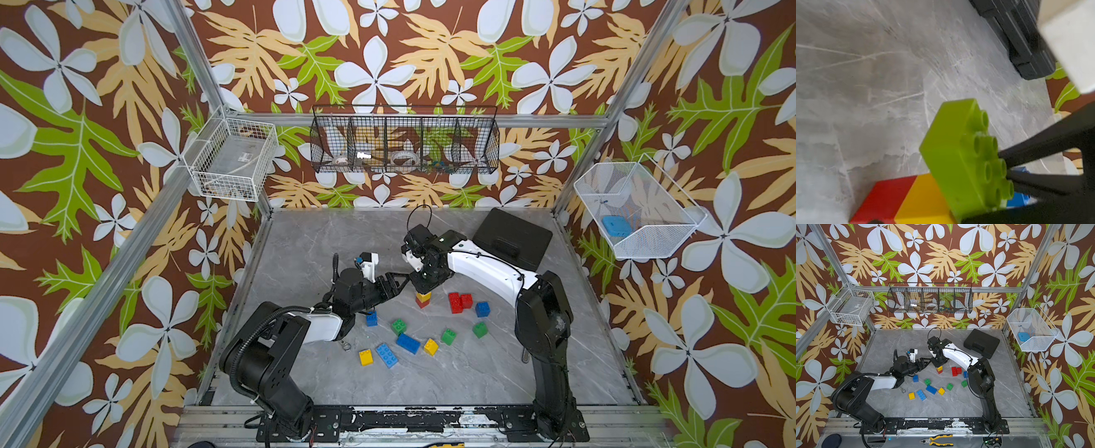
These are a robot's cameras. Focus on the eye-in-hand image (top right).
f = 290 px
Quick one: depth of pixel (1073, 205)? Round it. Roughly 11 centimeters.
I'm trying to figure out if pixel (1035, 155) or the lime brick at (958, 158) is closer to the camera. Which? the lime brick at (958, 158)
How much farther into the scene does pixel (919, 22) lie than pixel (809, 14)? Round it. Pixel (919, 22) sits 10 centimeters further back.
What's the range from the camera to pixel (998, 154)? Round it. It's about 17 centimeters away.
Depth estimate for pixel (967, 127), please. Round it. It's about 13 centimeters away.
